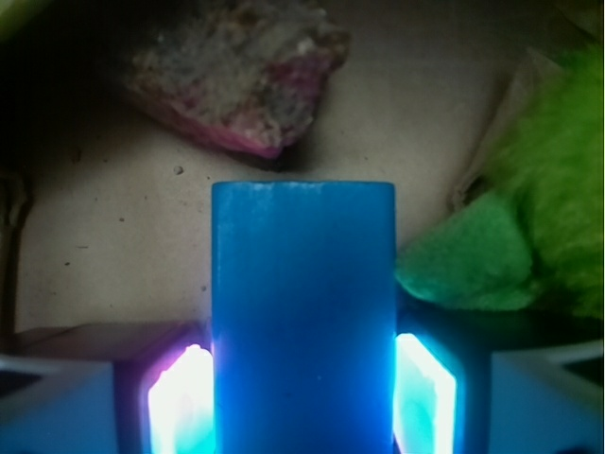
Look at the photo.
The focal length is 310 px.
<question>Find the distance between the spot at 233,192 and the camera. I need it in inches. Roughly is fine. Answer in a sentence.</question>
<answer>The depth of the spot at 233,192 is 2 in.</answer>
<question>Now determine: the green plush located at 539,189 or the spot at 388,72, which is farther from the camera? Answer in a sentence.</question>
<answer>Of the green plush located at 539,189 and the spot at 388,72, the more distant from the viewpoint is the spot at 388,72.</answer>
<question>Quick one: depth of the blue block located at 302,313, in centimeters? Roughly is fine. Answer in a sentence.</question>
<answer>The distance between the lens and the blue block located at 302,313 is 5 cm.</answer>
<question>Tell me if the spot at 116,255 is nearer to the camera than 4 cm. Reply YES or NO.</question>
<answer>NO.</answer>
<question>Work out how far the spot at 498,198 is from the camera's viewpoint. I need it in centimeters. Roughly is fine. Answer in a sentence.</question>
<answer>In camera coordinates, the spot at 498,198 has a depth of 5 cm.</answer>
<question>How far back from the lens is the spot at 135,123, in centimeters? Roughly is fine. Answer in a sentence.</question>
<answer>The distance from the camera to the spot at 135,123 is 7 cm.</answer>
